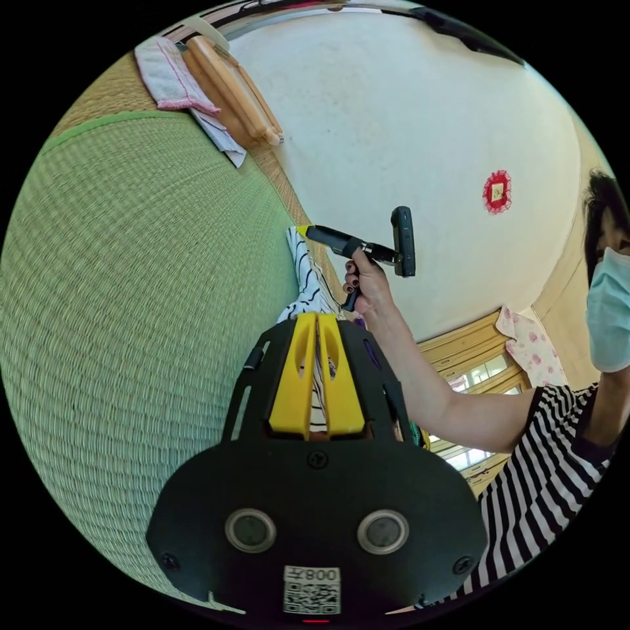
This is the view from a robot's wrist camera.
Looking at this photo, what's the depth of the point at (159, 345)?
From the lens, the point at (159, 345) is about 0.106 m away.
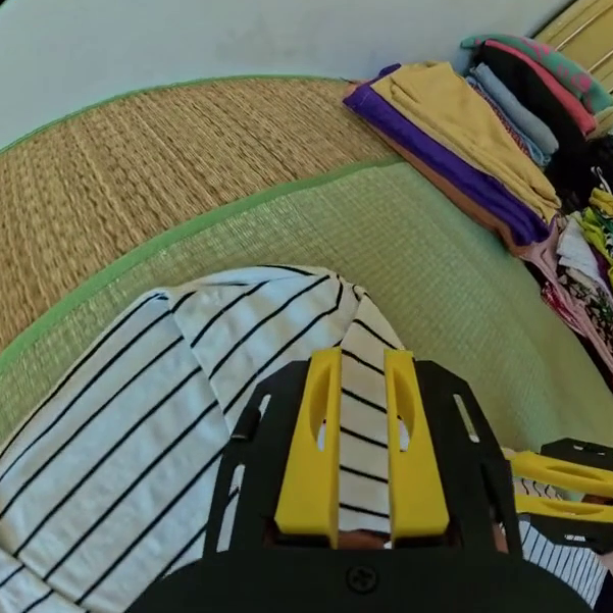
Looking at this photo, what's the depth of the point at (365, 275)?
From the lens, the point at (365, 275) is about 0.392 m away.
